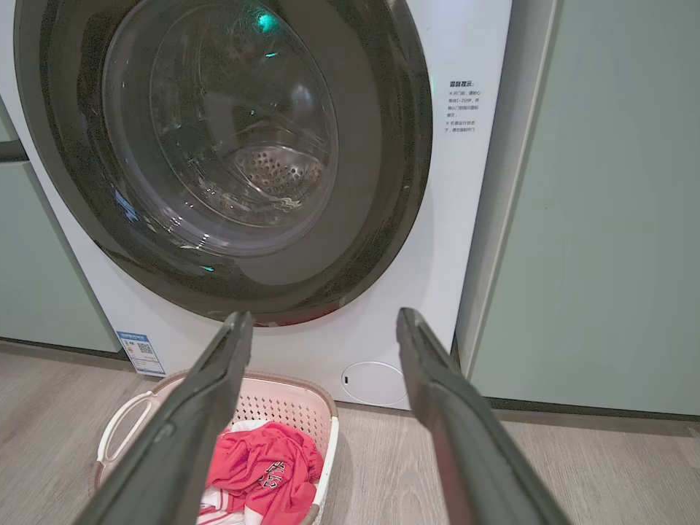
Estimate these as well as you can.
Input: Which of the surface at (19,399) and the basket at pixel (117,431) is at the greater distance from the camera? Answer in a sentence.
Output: The surface at (19,399) is the farther one.
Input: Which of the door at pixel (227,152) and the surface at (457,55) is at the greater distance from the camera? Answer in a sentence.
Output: The door at pixel (227,152) is the farther one.
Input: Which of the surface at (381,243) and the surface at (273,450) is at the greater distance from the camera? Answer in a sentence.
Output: The surface at (273,450) is the farther one.
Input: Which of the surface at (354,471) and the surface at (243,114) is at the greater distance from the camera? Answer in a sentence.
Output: The surface at (354,471) is the farther one.
